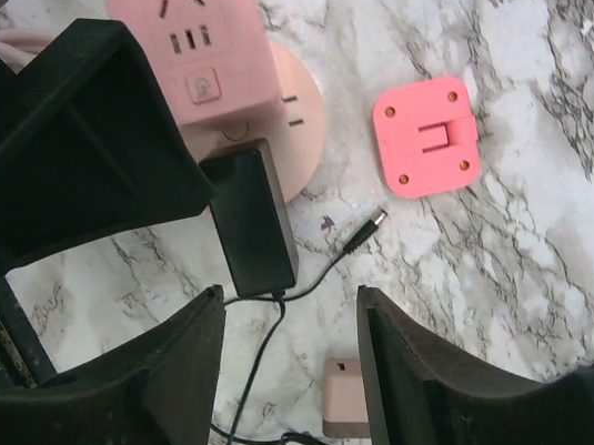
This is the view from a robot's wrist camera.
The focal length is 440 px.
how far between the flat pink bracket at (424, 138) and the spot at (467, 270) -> About 9.4 cm apart.
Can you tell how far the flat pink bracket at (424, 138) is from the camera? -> The depth is 25.3 cm.
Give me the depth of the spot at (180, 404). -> Roughly 8.9 cm.
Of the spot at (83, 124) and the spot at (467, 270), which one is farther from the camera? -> The spot at (467, 270) is more distant.
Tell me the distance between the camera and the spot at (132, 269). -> Roughly 28.6 cm.
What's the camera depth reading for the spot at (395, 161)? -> Roughly 25.7 cm.
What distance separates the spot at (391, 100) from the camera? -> Maybe 25.2 cm.
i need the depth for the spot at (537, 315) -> It's roughly 28.7 cm from the lens.
